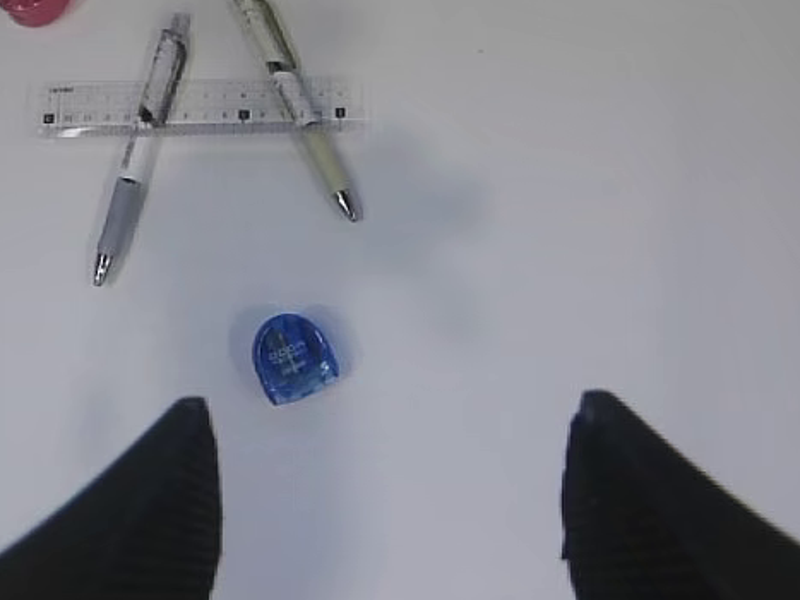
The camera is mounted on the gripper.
1. How far does the hand have to reach forward to get level with the pencil sharpener at [293, 355]? No need to be exact.
Projected onto the approach axis, the distance from the fingertips to the pencil sharpener at [293, 355] comes to 24 centimetres.
2. How far must I translate sideways so my jaws align with the pencil sharpener at [293, 355]? No need to be exact.
The lateral move that lines the hand up with the pencil sharpener at [293, 355] is 4 centimetres to the left.
